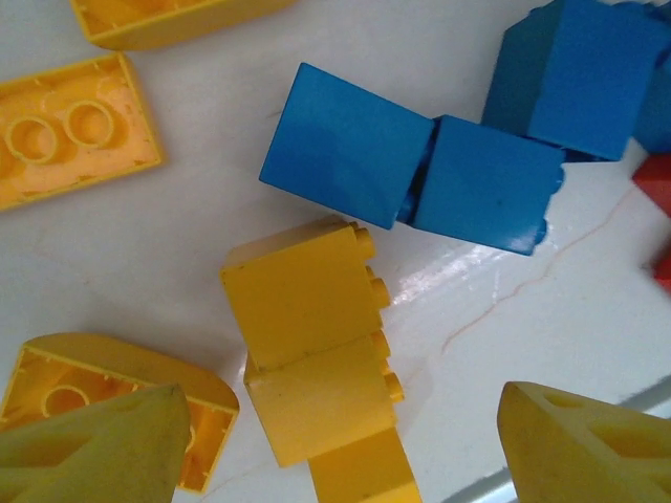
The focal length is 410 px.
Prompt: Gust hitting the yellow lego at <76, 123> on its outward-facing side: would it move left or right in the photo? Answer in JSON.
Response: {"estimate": "right"}

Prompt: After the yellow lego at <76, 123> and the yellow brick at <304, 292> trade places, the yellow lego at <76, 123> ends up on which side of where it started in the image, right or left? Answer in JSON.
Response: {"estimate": "right"}

